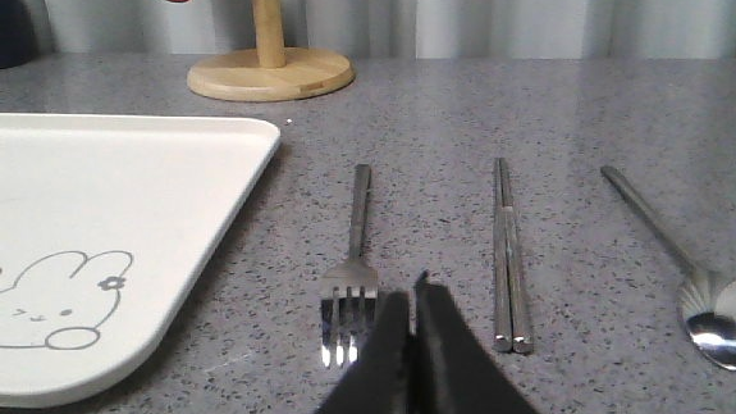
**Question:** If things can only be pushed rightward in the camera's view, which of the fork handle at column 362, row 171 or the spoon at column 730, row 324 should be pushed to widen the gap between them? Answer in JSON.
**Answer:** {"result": "the spoon"}

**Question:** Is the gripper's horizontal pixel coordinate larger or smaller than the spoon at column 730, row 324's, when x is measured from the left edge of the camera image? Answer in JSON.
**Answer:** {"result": "smaller"}

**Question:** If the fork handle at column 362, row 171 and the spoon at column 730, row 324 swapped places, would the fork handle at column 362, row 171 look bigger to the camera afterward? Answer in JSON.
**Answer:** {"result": "yes"}

